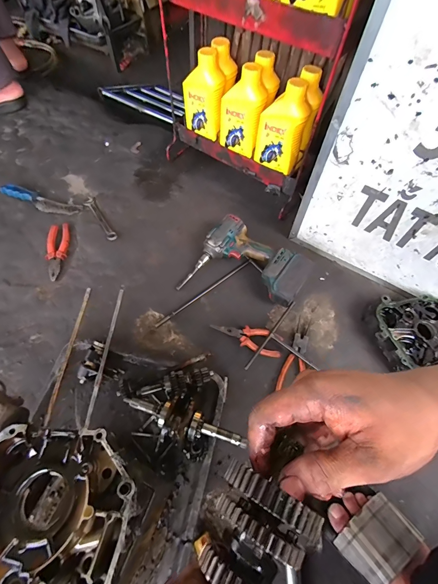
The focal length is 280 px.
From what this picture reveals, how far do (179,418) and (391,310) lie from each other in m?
0.50

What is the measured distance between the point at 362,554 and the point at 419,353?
384mm

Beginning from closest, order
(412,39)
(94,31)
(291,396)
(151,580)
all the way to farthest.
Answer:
1. (291,396)
2. (412,39)
3. (151,580)
4. (94,31)

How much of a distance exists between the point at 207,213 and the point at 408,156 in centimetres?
48.6

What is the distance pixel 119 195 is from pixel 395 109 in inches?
27.57

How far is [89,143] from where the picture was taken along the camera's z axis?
945mm

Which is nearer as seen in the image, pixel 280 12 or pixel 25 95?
pixel 280 12

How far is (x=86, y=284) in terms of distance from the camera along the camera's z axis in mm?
687

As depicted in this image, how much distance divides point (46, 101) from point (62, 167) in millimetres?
334

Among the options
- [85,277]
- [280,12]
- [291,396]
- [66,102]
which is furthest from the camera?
[66,102]

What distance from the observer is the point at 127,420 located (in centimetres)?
54.9

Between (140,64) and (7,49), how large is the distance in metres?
0.69

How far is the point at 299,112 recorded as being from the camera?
602 millimetres

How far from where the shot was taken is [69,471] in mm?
306

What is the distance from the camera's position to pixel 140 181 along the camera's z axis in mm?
875

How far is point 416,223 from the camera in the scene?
1.781ft

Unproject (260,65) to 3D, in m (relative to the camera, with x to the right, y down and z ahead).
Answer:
(0.090, -0.491, 0.615)

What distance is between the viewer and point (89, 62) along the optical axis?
147.6 cm

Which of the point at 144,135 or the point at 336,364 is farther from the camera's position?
the point at 144,135

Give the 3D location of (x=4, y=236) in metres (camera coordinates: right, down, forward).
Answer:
(-0.583, -0.152, 0.772)

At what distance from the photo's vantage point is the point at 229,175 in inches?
33.32

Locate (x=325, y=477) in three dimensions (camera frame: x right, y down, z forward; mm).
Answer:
(62, 109, 167)

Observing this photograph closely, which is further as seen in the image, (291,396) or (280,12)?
(280,12)
